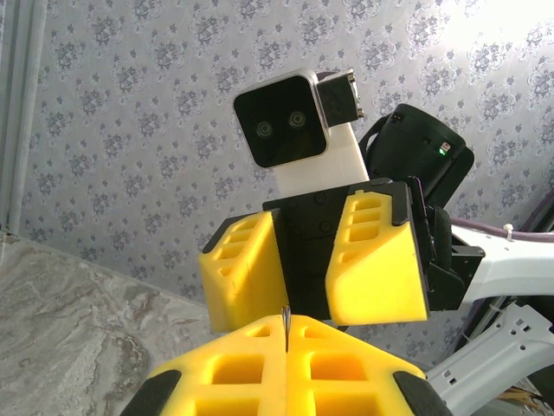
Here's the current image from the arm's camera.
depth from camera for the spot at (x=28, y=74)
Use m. Close to 0.62 metres.
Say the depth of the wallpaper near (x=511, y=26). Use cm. Close to 56 centimetres.
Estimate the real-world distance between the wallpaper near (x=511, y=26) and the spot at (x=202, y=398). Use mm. ~721 millimetres
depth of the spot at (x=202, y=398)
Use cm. 6 centimetres, roughly.
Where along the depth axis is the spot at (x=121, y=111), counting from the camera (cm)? It's 64 centimetres away.
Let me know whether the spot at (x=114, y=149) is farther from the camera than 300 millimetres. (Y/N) Y
